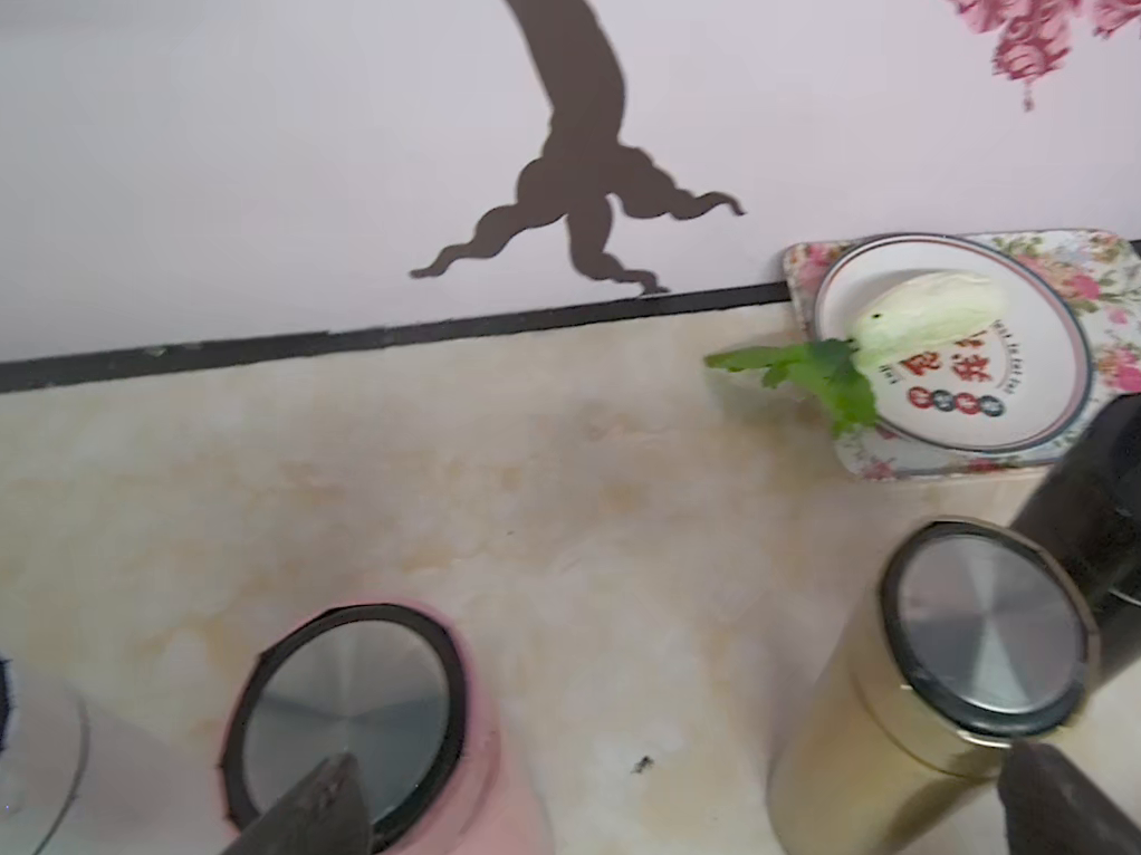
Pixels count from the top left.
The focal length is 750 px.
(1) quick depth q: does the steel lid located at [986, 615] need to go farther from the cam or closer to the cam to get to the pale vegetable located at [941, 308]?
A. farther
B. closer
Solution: A
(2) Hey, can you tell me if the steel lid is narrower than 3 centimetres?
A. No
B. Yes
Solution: A
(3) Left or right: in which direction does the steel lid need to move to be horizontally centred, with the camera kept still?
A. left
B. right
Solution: A
